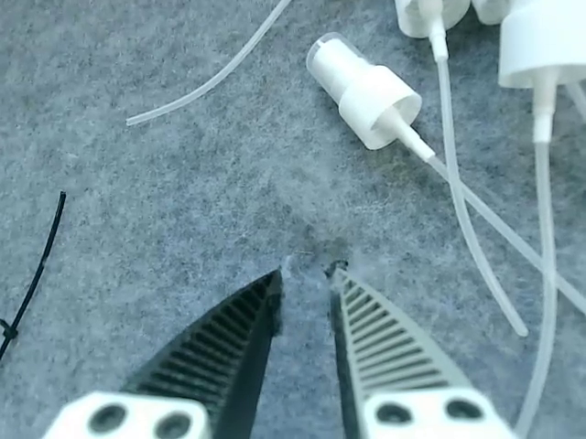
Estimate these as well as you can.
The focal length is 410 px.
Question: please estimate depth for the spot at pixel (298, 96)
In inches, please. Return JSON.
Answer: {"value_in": 6.1}

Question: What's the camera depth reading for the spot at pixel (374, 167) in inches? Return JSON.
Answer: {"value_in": 5.6}

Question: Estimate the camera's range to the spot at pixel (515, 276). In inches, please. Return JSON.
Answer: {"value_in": 4.8}

